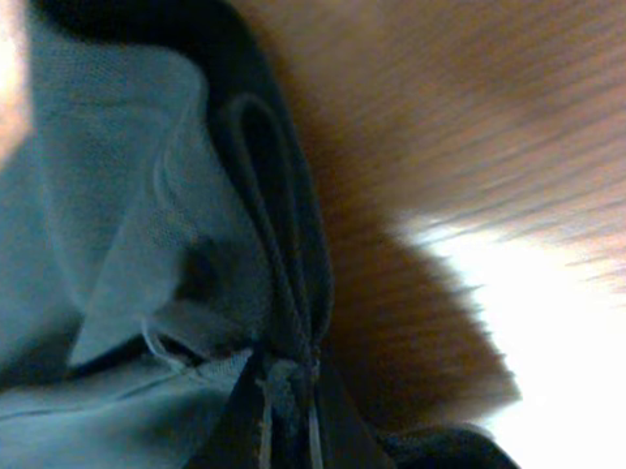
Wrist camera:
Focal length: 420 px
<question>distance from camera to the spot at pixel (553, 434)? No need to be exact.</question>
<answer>5 in</answer>
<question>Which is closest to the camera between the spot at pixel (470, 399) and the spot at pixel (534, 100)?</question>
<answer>The spot at pixel (534, 100)</answer>
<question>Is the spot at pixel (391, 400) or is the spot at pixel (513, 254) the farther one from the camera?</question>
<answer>The spot at pixel (391, 400)</answer>
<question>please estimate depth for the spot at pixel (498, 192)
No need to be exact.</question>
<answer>4 in</answer>
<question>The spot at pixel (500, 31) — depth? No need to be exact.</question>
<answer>4 in</answer>
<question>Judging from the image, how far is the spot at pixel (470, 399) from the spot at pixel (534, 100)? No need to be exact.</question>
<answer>4 in</answer>
